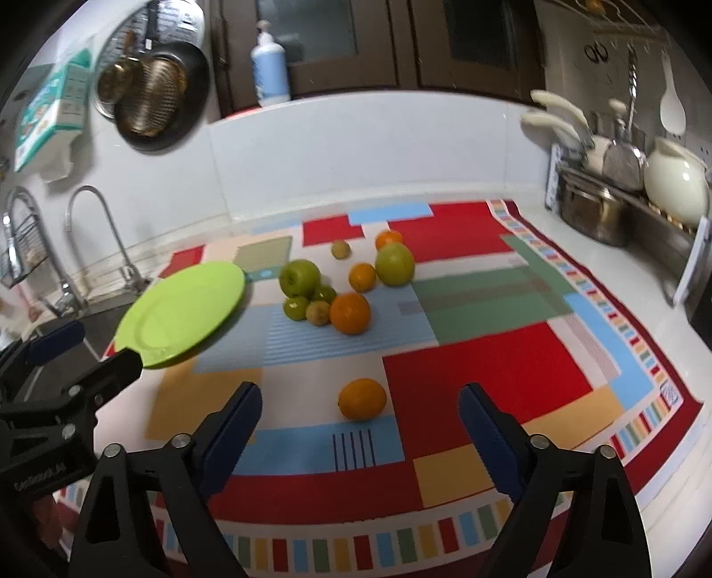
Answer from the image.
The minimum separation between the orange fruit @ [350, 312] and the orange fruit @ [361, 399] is 7 cm.
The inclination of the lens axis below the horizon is 35 deg.
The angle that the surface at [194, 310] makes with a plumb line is 89 deg.
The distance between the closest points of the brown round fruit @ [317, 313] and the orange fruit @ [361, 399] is 10 cm.
